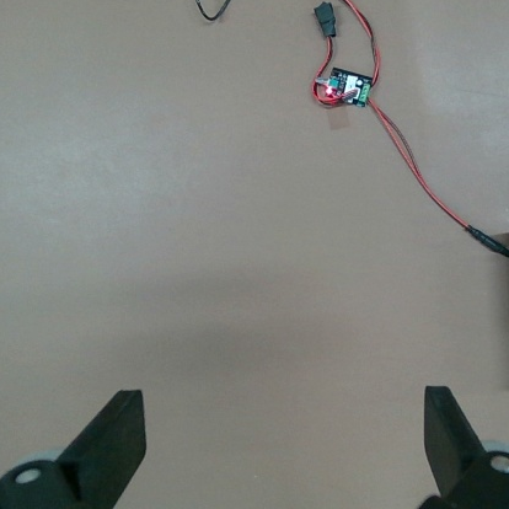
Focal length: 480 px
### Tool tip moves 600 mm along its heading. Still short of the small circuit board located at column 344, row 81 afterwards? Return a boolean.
False

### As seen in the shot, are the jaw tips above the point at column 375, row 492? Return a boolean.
True

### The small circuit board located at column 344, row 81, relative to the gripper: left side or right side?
Right

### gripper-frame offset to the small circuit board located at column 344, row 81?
Right 41 mm / up 187 mm / forward 407 mm

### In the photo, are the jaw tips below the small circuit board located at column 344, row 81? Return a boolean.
True

